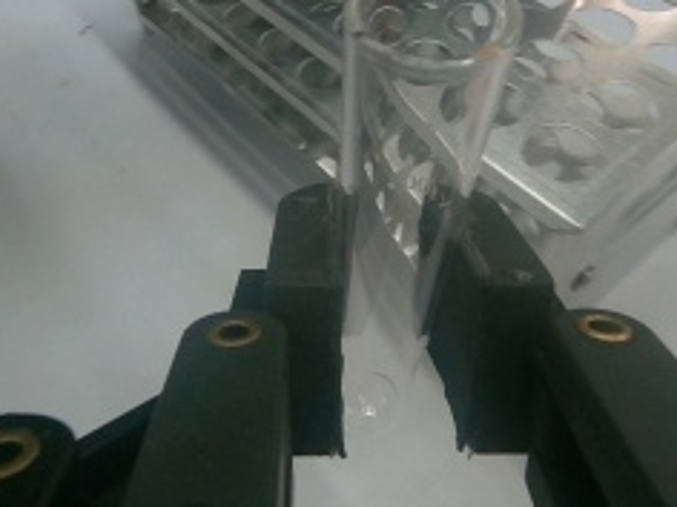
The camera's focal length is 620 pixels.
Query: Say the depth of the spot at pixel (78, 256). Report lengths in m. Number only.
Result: 0.225
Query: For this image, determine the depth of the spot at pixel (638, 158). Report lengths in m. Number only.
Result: 0.143
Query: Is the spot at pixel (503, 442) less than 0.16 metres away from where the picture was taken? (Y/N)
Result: Y
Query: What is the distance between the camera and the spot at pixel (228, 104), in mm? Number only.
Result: 268
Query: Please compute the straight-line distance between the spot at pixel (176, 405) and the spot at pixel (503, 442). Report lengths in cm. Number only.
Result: 4.6
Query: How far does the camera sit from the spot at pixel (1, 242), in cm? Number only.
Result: 23.1
